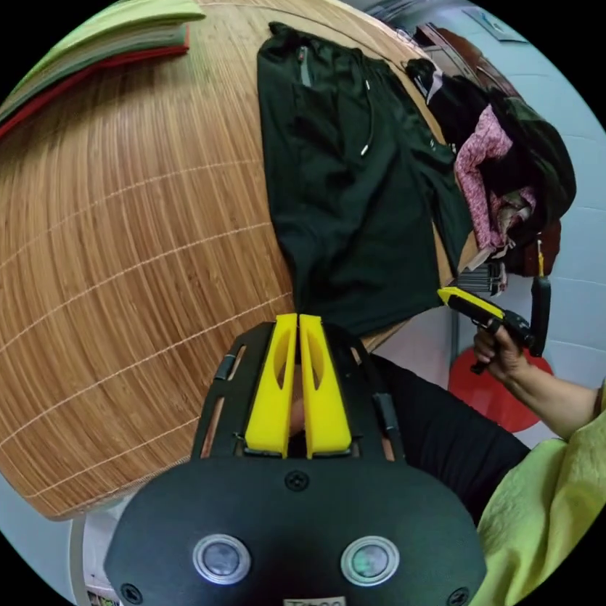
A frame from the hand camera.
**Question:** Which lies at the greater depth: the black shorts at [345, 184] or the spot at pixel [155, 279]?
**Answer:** the black shorts at [345, 184]

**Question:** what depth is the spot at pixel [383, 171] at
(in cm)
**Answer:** 29.0 cm

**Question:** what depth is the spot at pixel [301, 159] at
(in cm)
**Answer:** 23.3 cm

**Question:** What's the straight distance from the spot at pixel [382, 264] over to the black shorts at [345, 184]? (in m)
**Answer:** 0.132 m

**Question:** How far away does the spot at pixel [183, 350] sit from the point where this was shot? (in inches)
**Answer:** 6.8 in

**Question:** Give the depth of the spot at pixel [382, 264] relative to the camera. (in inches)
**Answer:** 12.0 in

